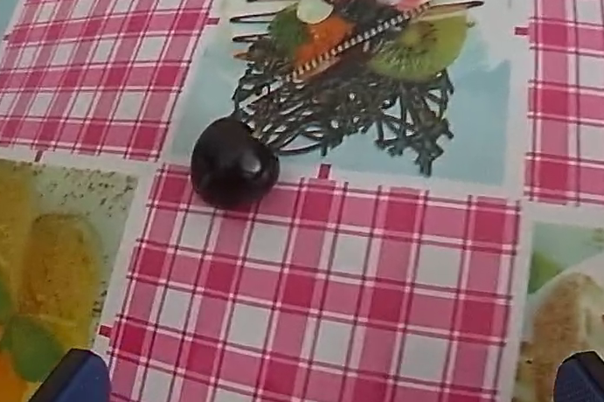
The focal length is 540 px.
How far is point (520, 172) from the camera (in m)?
0.155
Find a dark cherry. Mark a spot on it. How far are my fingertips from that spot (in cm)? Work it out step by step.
Where the fingertips would meet: at (331, 344), depth ≈ 12.9 cm
Dark cherry: at (235, 164), depth ≈ 15.7 cm
Forward = object depth - fingertip depth = 15.7 - 12.9 = 2.8 cm
Right of the fingertips ≈ -2.8 cm
Down from the fingertips ≈ -4.6 cm
Straight-line distance = √(forward² + right² + down²) = √(2.8² + (-2.8)² + (-4.6)²) = 6.1 cm
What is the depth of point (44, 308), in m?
0.176
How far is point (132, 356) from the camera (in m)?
0.162
